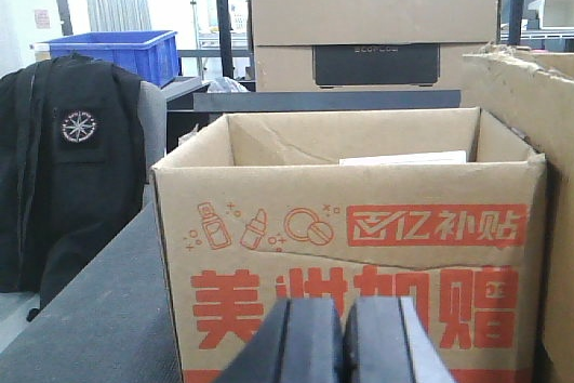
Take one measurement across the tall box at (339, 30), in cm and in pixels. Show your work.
True span ≈ 48.7 cm
Opposite edges: (252, 32), (497, 29)
Span in pixels = √((497 − 252)² + (32 − 29)²) = 245 px
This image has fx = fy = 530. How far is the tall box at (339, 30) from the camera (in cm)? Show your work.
Distance from the camera = focal length × true span / span in pixels = 530 × 48.7 / 245 = 105.4 cm
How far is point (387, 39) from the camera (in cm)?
104.4
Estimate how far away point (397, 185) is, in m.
0.280
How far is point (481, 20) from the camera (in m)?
1.038
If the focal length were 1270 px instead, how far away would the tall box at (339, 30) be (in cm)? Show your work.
Distance from the camera = focal length × true span / span in pixels = 1270 × 48.7 / 245 = 252.4 cm
